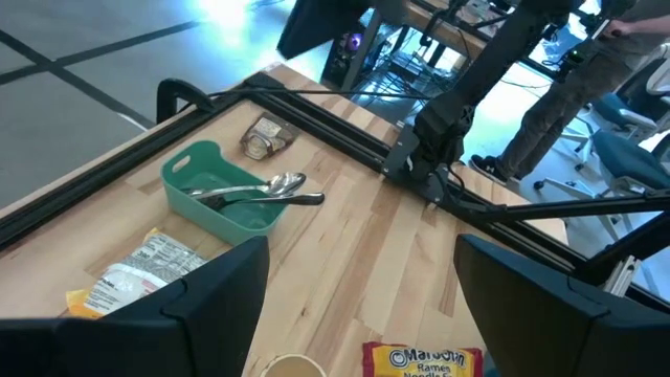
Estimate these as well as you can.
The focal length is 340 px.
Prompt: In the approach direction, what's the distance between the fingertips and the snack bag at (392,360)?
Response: Still 19.3 centimetres.

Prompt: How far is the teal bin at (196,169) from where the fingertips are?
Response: About 42.4 centimetres from the teal bin.

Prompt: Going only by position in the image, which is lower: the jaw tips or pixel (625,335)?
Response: Pixel (625,335) is lower in the image.

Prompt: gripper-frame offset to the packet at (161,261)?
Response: It's 19.3 centimetres to the left, 13.2 centimetres down and 20.8 centimetres forward.

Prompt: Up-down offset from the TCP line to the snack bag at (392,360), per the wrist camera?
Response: Around 25.1 centimetres down, I think.

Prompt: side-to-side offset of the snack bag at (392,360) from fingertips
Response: 5.0 centimetres to the right.

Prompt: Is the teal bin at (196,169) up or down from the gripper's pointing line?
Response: In the gripper's frame, the vertical direction toward the teal bin at (196,169) is down.

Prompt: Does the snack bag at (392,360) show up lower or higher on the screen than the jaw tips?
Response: In the picture, the snack bag at (392,360) appears lower than the jaw tips.

